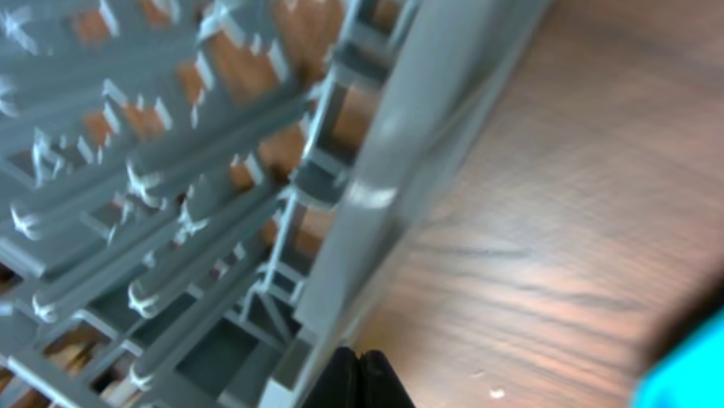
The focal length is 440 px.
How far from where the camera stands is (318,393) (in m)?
0.071

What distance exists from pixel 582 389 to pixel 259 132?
19.3 cm

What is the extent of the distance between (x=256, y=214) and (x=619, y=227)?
15.4 centimetres

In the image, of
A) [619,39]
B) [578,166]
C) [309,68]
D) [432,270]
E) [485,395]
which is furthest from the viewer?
[485,395]

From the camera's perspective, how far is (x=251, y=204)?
211 mm

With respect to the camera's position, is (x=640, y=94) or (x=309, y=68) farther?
(x=309, y=68)

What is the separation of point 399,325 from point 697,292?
0.441ft

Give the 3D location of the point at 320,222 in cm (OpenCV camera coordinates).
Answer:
(-2.1, 1.0, 22.1)

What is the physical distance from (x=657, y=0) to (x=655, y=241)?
0.277 feet

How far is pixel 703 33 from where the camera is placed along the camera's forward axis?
13.0 cm

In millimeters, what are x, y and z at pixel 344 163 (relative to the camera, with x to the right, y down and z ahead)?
(-8, -18, 192)

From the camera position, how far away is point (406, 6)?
6.02 inches

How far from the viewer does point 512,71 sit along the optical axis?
15.6cm

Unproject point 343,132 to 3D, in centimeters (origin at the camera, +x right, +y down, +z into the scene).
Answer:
(-0.8, -3.1, 19.2)

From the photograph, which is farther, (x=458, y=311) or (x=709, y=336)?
(x=458, y=311)

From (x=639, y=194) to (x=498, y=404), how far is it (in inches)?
5.54

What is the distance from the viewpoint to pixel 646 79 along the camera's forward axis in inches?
5.56

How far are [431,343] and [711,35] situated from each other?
177mm

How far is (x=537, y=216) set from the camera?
178 mm

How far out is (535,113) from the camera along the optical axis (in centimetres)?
16.0

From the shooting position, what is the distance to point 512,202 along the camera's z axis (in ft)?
0.589

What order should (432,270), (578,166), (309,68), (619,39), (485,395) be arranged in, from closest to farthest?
(619,39) < (578,166) < (309,68) < (432,270) < (485,395)

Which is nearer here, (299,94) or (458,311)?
(299,94)
